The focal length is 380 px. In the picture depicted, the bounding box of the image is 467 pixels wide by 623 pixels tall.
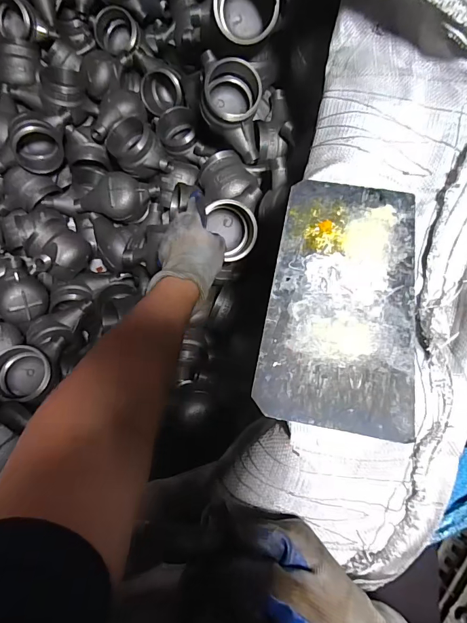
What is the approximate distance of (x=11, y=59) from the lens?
0.675 m

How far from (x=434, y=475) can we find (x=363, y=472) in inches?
2.44

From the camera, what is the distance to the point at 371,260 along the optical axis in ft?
1.102

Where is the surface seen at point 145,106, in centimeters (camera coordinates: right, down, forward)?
(-16.7, -39.0, 72.2)

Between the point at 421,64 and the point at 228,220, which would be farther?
the point at 228,220

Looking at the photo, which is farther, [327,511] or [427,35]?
[427,35]

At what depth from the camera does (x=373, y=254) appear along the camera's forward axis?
1.110ft

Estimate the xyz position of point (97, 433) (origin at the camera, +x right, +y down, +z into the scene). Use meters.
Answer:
(-0.087, 0.078, 0.242)

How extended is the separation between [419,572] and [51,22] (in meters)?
1.019

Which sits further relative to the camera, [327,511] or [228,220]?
[228,220]

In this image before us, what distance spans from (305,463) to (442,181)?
0.284 meters

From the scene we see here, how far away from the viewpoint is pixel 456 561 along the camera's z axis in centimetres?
74.8

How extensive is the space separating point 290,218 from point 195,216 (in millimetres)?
128

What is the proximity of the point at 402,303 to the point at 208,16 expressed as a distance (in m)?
0.440

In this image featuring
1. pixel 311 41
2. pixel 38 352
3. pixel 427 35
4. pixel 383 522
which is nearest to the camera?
pixel 383 522

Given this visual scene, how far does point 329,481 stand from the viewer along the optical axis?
11.24 inches

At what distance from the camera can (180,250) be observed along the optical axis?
1.420 feet

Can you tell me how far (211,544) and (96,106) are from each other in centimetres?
76.5

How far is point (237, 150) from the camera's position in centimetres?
56.6

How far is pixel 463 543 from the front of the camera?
0.757 meters

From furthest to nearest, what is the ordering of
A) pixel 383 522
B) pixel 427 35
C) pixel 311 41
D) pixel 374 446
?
1. pixel 311 41
2. pixel 427 35
3. pixel 383 522
4. pixel 374 446

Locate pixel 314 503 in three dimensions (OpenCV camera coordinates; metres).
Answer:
(0.062, 0.148, 0.292)

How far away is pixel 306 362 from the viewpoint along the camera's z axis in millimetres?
297
